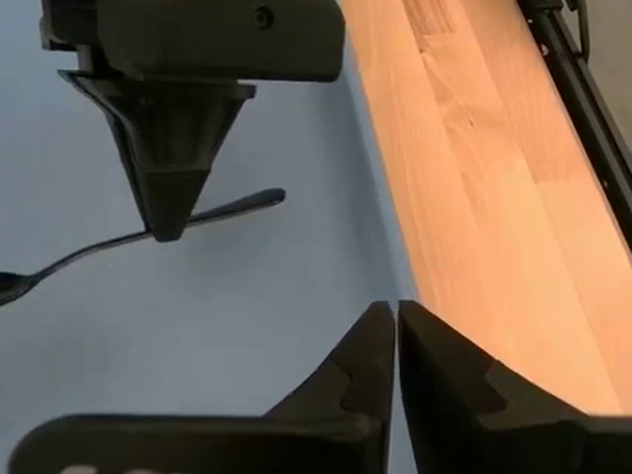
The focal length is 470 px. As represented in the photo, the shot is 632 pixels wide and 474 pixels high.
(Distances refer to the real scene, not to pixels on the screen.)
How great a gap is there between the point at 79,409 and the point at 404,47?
303 mm

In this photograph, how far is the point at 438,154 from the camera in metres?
0.298

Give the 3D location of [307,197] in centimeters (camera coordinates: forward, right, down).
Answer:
(27.2, -0.5, -2.3)

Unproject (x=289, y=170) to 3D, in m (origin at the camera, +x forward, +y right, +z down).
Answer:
(0.279, -0.015, -0.039)

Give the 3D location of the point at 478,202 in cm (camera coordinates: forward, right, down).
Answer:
(28.3, 10.0, -2.1)

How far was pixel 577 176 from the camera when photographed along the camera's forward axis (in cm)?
29.6

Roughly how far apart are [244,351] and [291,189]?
9.6 centimetres

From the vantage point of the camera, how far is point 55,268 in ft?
0.795

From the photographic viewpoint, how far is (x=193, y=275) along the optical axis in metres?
0.245

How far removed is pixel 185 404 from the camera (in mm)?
218

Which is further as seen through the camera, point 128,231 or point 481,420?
point 128,231

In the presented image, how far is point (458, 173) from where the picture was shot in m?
0.292

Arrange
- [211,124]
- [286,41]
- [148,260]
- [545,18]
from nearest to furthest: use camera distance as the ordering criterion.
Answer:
[286,41] → [211,124] → [148,260] → [545,18]

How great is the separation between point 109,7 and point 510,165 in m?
0.252

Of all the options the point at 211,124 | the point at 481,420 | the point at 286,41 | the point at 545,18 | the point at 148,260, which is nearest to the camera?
the point at 481,420

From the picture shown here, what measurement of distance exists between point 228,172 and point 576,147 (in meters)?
0.229

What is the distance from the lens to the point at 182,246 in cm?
25.3

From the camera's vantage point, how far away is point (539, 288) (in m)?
0.258

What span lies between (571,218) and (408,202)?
0.336ft

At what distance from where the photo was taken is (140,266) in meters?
0.247

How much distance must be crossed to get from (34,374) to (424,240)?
0.681ft

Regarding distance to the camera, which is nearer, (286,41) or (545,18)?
(286,41)
